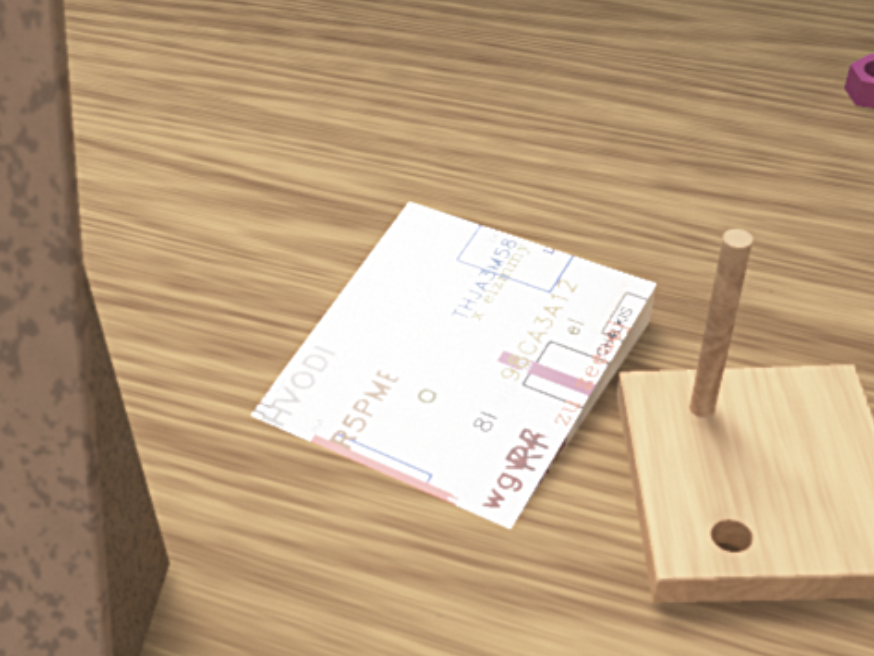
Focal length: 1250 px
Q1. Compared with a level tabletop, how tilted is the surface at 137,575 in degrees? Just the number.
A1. 90

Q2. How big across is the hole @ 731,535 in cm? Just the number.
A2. 1.0

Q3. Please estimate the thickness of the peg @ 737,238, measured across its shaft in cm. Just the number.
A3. 0.7

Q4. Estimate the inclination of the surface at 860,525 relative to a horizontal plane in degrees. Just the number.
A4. 0

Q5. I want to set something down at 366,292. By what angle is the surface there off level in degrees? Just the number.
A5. 9

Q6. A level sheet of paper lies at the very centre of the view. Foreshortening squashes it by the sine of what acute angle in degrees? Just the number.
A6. 43

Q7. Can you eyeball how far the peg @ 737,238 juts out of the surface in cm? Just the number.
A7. 5.9

